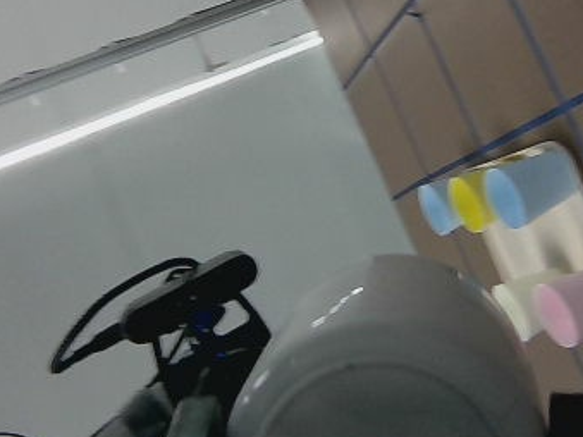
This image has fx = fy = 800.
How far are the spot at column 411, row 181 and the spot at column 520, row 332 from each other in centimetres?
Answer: About 46.7 cm.
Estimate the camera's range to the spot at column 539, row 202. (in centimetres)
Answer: About 88.1 cm.
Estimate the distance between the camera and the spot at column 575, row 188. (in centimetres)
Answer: About 89.7 cm.
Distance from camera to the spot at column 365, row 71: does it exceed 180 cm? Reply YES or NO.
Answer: NO.
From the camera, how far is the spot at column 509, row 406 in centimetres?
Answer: About 13.8 cm.
